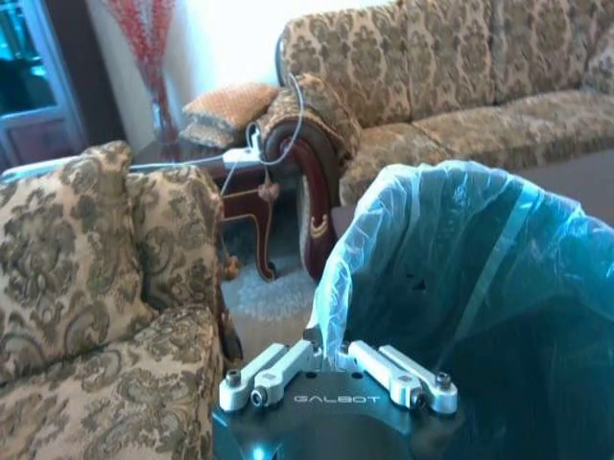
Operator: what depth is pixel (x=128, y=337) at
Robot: 75.6 cm
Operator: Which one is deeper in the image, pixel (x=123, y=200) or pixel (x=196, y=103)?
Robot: pixel (x=196, y=103)
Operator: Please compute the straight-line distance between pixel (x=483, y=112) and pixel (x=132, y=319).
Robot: 180.0 cm
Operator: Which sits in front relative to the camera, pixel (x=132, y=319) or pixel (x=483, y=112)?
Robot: pixel (x=132, y=319)
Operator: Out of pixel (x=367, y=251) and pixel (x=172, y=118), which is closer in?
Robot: pixel (x=367, y=251)
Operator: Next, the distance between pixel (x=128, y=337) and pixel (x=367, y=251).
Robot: 76.2 cm
